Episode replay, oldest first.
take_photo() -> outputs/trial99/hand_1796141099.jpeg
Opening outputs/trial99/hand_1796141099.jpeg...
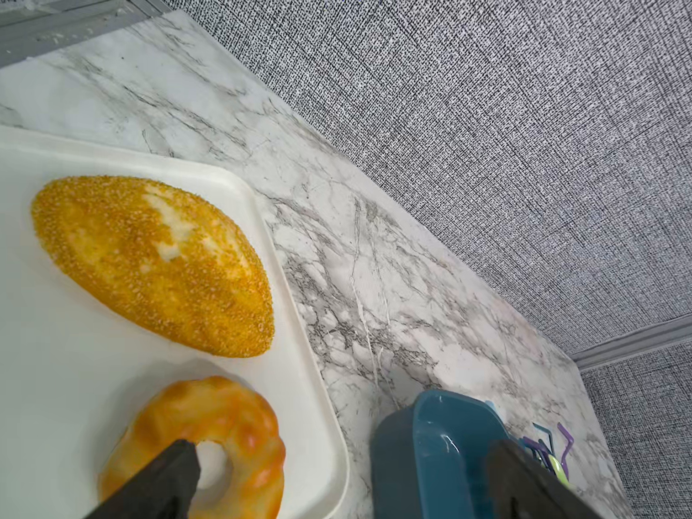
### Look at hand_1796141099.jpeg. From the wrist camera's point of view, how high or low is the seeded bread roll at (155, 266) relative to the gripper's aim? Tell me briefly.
Just 1.0 cm up.

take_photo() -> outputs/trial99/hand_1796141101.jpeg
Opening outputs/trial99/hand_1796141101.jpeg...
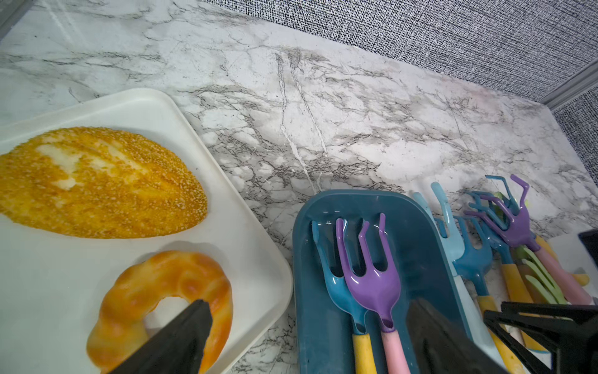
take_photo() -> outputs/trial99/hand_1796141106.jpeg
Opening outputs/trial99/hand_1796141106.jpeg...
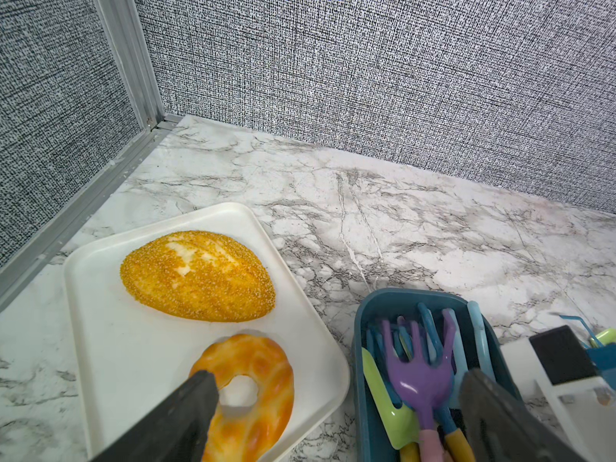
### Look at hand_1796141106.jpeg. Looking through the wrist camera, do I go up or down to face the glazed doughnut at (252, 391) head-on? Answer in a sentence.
Shift down, then it points at the glazed doughnut at (252, 391).

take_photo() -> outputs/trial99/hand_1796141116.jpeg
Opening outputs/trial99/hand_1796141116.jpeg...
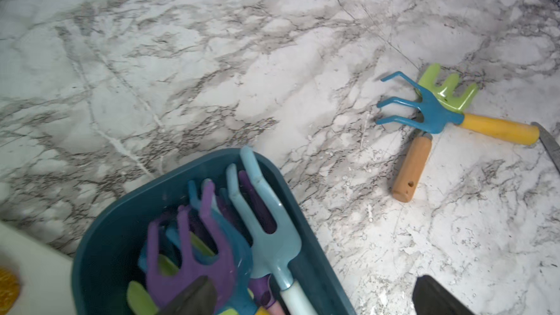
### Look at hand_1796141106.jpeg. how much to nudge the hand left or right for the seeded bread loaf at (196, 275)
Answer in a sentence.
My estimate is 14.2 cm to the left.

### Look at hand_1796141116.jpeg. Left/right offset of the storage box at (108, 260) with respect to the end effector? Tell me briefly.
Roughly 15.9 cm to the left.

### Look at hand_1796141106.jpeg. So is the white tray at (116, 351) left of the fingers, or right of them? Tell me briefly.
Looks like left.

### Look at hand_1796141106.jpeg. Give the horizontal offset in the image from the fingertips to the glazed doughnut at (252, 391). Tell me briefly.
8.2 cm to the left.

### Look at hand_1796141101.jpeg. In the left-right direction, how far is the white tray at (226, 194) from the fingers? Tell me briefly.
9.2 cm to the left or so.

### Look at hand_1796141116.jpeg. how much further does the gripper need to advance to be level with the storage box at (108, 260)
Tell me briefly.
5.5 cm in the pointing direction.

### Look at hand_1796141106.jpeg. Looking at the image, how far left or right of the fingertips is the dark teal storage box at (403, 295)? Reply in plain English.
Roughly 8.1 cm to the right for the dark teal storage box at (403, 295).

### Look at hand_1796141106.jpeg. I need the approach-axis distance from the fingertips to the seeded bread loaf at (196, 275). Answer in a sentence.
The seeded bread loaf at (196, 275) is 15.9 cm ahead.

